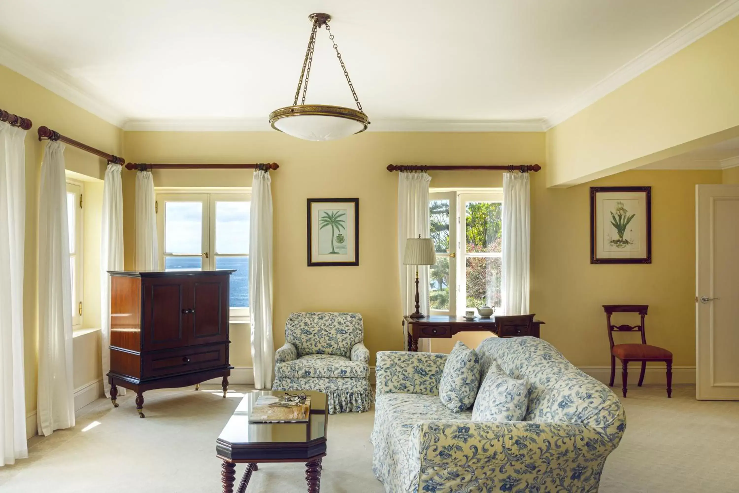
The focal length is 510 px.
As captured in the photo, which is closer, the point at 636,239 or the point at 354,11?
the point at 354,11

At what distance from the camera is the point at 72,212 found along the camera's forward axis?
189 inches

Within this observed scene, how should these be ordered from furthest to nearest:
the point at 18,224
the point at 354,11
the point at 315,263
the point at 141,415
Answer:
the point at 315,263, the point at 141,415, the point at 18,224, the point at 354,11

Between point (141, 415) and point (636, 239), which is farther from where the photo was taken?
point (636, 239)

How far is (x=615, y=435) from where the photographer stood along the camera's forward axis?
6.99ft

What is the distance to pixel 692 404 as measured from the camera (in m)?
4.81

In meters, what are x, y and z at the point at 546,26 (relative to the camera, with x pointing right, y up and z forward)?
(1.08, 1.35, 3.11)

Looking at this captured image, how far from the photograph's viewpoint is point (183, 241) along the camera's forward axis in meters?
5.57

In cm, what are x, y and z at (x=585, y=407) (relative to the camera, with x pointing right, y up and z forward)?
(95, -70, 222)

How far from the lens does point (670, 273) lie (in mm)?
5590

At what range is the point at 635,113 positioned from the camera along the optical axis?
3779 mm

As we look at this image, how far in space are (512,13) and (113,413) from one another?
443cm

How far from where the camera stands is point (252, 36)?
323 centimetres

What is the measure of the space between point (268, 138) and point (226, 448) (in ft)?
12.0

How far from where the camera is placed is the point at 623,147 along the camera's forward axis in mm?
3934

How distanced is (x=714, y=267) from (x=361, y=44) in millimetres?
4108

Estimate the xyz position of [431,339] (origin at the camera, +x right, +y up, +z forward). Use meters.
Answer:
(0.69, -1.03, 5.64)

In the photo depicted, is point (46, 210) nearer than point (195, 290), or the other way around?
point (46, 210)

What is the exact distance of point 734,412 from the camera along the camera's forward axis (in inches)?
180

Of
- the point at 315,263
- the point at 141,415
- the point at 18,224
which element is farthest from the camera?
the point at 315,263

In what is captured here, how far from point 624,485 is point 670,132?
2271 mm

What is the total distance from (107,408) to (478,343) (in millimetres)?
3767

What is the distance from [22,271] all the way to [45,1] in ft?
5.91
